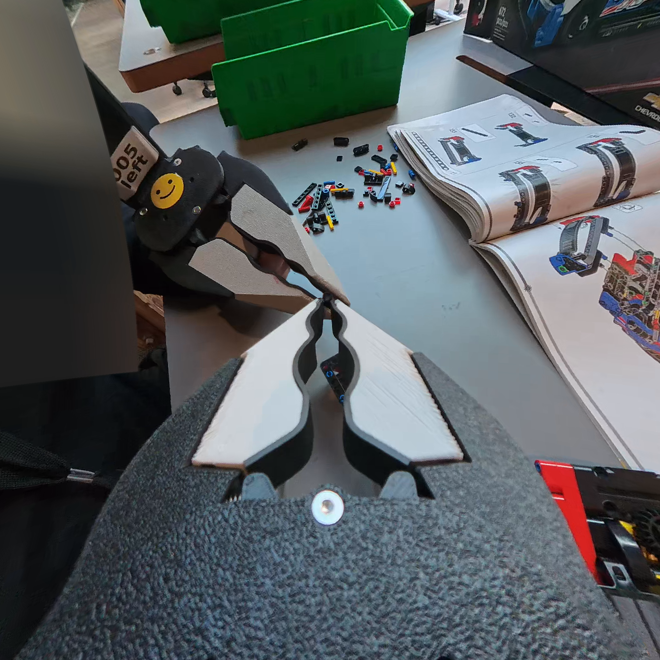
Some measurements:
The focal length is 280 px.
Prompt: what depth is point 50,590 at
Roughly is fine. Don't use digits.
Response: sixteen centimetres

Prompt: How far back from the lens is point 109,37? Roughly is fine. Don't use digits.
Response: three hundred fifty-three centimetres

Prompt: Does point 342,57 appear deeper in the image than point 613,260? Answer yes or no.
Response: yes

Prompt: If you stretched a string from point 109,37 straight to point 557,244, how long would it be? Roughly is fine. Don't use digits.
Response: five hundred seventy-seven centimetres

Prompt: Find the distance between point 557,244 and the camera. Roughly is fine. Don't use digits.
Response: twenty-five centimetres

